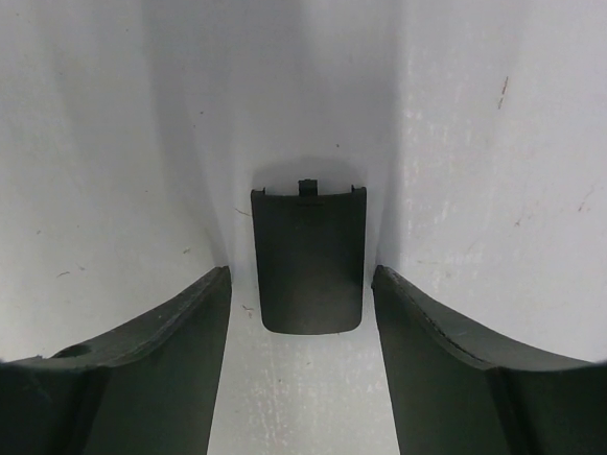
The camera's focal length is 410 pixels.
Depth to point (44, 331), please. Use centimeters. 16.3 centimeters
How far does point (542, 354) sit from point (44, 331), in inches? 6.9 inches
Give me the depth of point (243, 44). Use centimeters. 11.6 centimeters
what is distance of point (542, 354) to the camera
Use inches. 2.8 inches
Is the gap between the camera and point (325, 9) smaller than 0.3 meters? Yes
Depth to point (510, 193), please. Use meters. 0.133 meters
